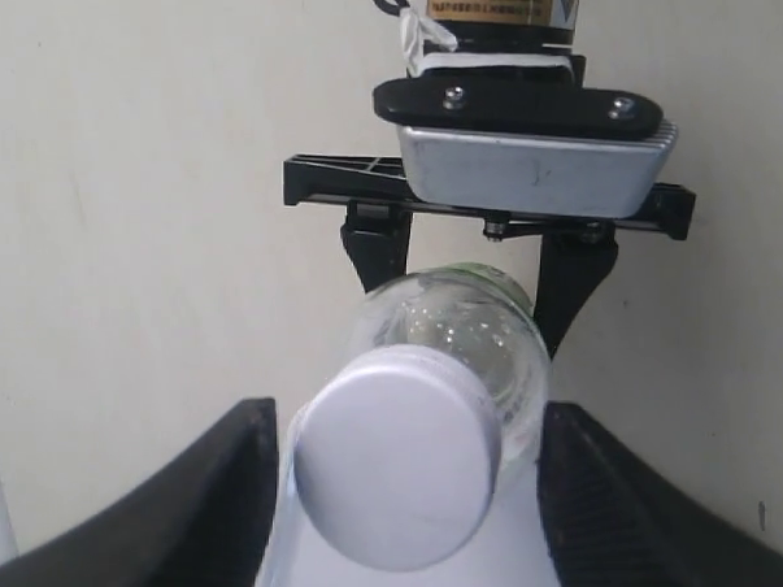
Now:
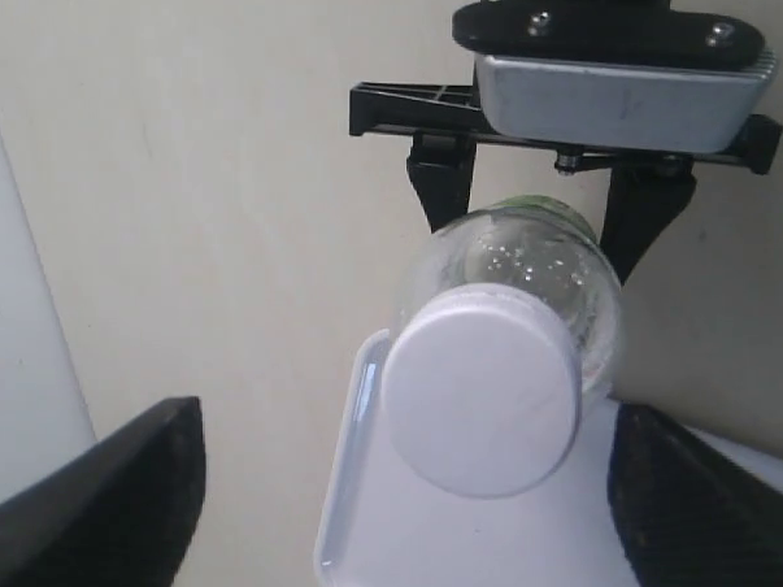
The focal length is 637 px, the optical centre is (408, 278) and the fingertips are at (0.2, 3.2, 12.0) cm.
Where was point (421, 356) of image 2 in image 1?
[336, 420]
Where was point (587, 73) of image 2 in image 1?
[499, 143]
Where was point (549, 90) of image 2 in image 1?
[466, 159]
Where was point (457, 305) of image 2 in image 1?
[372, 366]
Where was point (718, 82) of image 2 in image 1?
[622, 151]
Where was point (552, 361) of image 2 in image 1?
[466, 422]
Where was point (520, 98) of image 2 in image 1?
[439, 166]
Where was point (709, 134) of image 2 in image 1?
[618, 199]
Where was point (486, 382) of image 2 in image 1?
[402, 444]
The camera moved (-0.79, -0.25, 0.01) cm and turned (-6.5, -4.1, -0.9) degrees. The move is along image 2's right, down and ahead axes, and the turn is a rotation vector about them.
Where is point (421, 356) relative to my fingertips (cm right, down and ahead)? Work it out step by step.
Same point in image 1: (336, 420)
Lens distortion: small
Without the rotation = (336, 420) rotated by (6.5, 4.1, 0.9) degrees = (381, 344)
Shift in x = 381 - 421 = -40 px
Pixels from centre = 381 - 408 = -27 px
Depth = (focal length * move right - pixels from centre * move ahead) / shift = (637 * (-0.79) - (-27) * 0.01) / (-40) = (-503.23 - (-0.27)) / (-40) = -502.96 / (-40) = 12.6 cm
Right of the camera = (x - centre x) * depth / focal length = (421 - 408) * 12.6 / 637 = 0.3 cm
Down from the camera = (y - centre y) * depth / focal length = (356 - 278) * 12.6 / 637 = 1.5 cm
From the fingertips = (right, down, depth) - fingertips = (0.3, 1.5, 12.6) - (0.2, 3.2, 12.0) = (0.1, -1.7, 0.6) cm
If I closed now, would that point be between the fingertips? maybe
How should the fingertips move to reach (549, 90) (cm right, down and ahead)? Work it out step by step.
Same point in image 1: (466, 159)
Lens distortion: small
Without the rotation = (466, 159) rotated by (6.5, 4.1, 0.9) degrees = (517, 82)
Shift in x = 517 - 549 = -32 px
Pixels from centre = 517 - 408 = 109 px
Depth = (focal length * move right - pixels from centre * move ahead) / shift = (637 * (-0.79) - 109 * 0.01) / (-32) = (-503.23 - 1.09) / (-32) = -504.32 / (-32) = 15.8 cm
Right of the camera = (x - centre x) * depth / focal length = (549 - 408) * 15.8 / 637 = 3.5 cm
Down from the camera = (y - centre y) * depth / focal length = (90 - 278) * 15.8 / 637 = -4.7 cm
From the fingertips = (right, down, depth) - fingertips = (3.5, -4.7, 15.8) - (0.2, 3.2, 12.0) = (3.3, -7.9, 3.8) cm
If I closed now, would that point be between the fingertips? no
